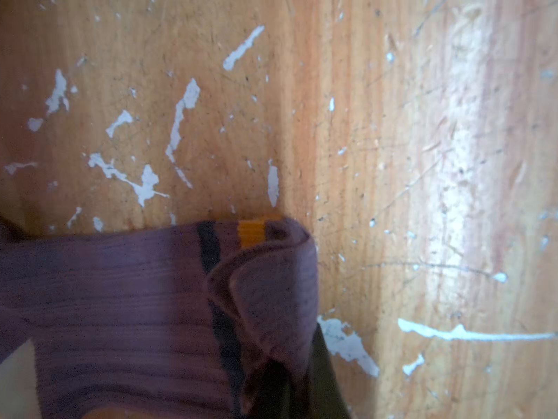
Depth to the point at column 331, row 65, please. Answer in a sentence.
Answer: The point at column 331, row 65 appears at a camera distance of 7.7cm.
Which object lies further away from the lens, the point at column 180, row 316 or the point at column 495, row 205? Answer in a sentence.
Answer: Of the point at column 180, row 316 and the point at column 495, row 205, the one farther from the camera is the point at column 180, row 316.
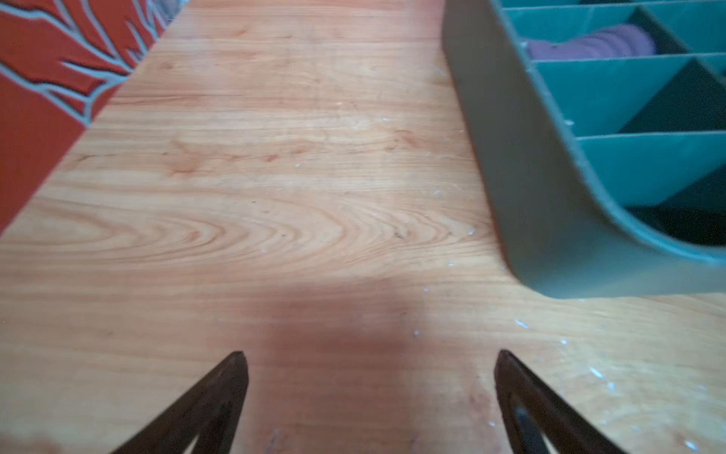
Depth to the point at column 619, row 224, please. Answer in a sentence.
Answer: The point at column 619, row 224 appears at a camera distance of 8.3cm.
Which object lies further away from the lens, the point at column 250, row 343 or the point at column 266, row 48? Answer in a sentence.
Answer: Of the point at column 250, row 343 and the point at column 266, row 48, the one farther from the camera is the point at column 266, row 48.
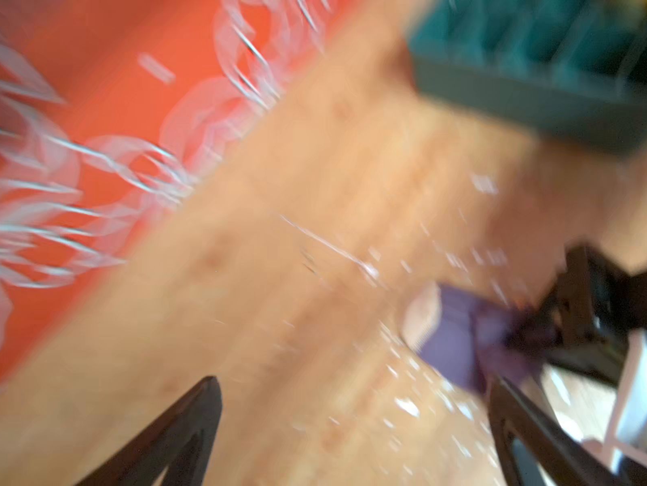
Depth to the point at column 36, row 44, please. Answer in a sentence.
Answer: The point at column 36, row 44 appears at a camera distance of 34.5cm.
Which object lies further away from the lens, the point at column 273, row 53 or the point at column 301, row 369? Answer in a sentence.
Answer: Of the point at column 273, row 53 and the point at column 301, row 369, the one farther from the camera is the point at column 273, row 53.
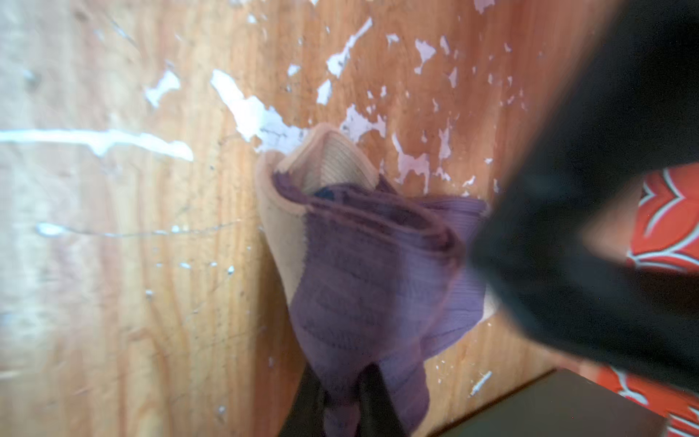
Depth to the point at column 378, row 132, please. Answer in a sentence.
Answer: The point at column 378, row 132 appears at a camera distance of 11.1cm.
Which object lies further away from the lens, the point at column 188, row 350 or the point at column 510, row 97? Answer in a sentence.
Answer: Of the point at column 188, row 350 and the point at column 510, row 97, the one farther from the camera is the point at column 510, row 97.
